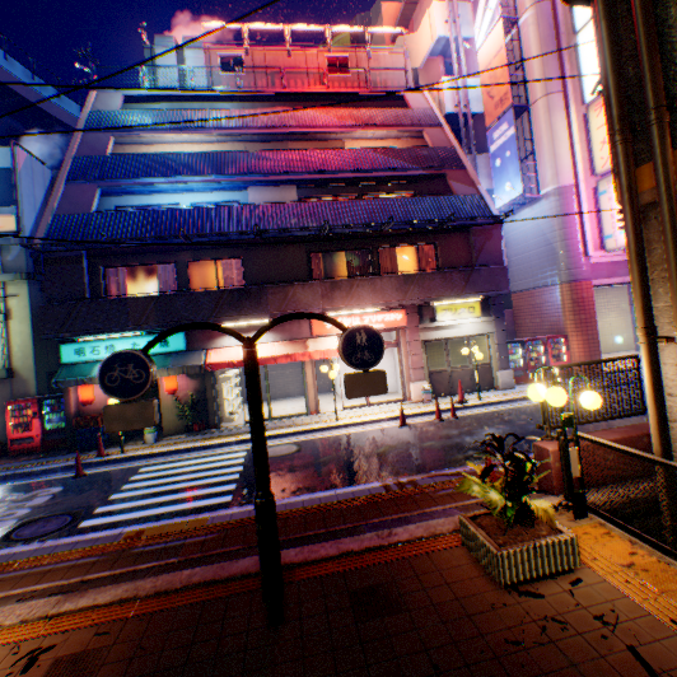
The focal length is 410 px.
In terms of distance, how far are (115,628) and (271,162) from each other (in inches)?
685

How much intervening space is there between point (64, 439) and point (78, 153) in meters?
12.0

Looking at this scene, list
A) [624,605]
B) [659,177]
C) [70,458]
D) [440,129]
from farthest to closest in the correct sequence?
[440,129] → [70,458] → [659,177] → [624,605]

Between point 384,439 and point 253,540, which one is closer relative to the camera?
point 253,540

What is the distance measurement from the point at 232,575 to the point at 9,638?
2504mm

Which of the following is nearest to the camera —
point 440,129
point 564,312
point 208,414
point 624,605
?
point 624,605

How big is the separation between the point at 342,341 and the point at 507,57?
21.8m

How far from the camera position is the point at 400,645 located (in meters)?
4.18

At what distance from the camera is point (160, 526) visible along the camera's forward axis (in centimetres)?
819

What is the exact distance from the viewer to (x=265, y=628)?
4.71m

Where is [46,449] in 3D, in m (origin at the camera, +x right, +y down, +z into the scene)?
(-11.21, 4.23, 16.52)

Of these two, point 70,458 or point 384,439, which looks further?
point 70,458

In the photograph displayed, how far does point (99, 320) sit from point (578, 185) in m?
20.9

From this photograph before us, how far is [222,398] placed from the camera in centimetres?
1798

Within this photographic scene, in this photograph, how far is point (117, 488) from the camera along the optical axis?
1158 cm

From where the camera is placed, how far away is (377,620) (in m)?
4.57

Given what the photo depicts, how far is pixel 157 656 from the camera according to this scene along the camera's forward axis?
4.53m

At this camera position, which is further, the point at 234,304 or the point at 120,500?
the point at 234,304

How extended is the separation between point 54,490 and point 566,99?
2491cm

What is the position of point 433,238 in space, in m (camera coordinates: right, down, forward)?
(4.27, -4.51, 17.87)

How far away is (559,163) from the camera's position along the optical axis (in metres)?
18.4

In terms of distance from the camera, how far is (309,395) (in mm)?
17263

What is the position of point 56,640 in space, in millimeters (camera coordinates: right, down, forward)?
(-3199, 3427, 5002)
